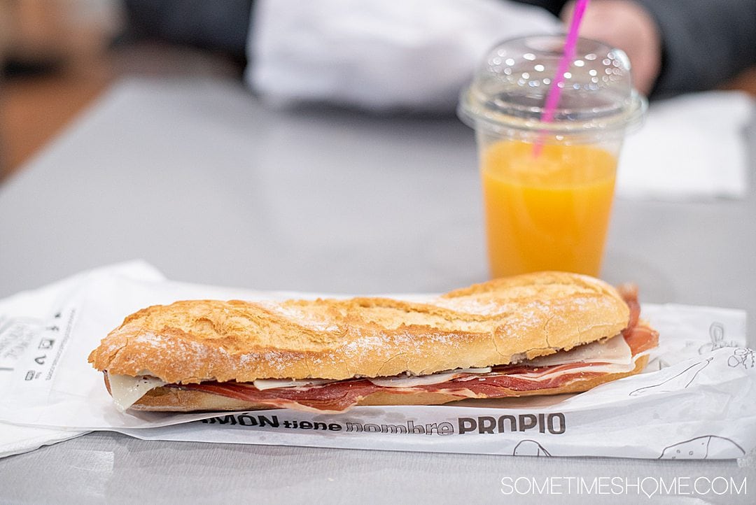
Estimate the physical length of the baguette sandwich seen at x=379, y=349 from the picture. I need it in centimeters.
25.3 centimeters

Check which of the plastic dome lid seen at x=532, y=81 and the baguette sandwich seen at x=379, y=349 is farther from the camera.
the plastic dome lid

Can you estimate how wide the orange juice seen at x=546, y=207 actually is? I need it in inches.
2.9 inches

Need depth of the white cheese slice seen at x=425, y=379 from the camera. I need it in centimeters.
49.9 centimeters

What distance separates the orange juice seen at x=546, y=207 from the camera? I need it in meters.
0.570 meters

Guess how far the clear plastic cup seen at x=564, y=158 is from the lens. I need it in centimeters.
57.0 centimeters

